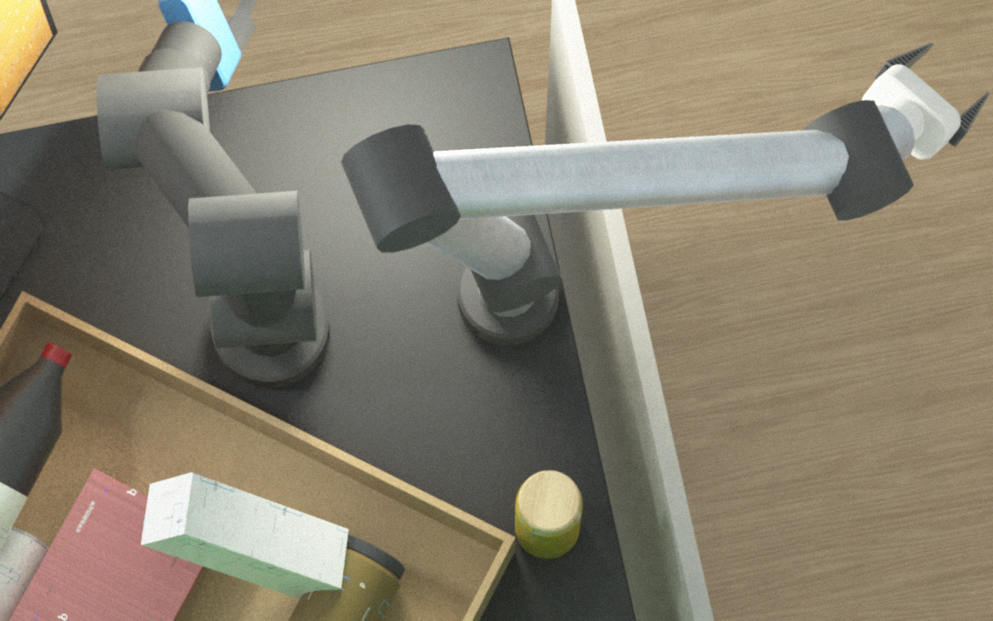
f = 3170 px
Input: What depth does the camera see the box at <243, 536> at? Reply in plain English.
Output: From the viewpoint of this photo, the box at <243, 536> is 3.26 m away.
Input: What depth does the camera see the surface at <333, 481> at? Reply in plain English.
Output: From the viewpoint of this photo, the surface at <333, 481> is 3.46 m away.
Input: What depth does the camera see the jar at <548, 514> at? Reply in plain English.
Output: From the viewpoint of this photo, the jar at <548, 514> is 3.31 m away.
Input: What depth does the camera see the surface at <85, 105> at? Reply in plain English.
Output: From the viewpoint of this photo, the surface at <85, 105> is 4.56 m away.
